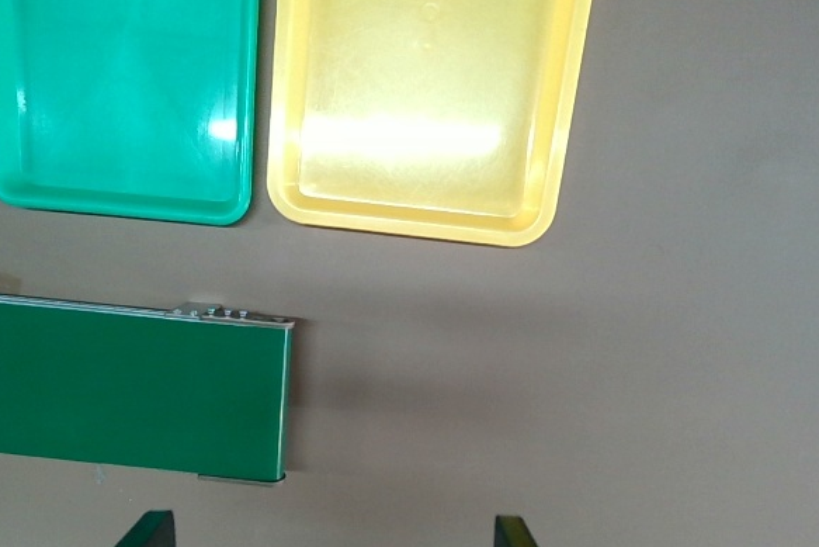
Operator: Do you have the long dark-green conveyor belt in sight?
Robot: yes
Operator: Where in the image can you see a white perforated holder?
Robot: no white perforated holder in this image
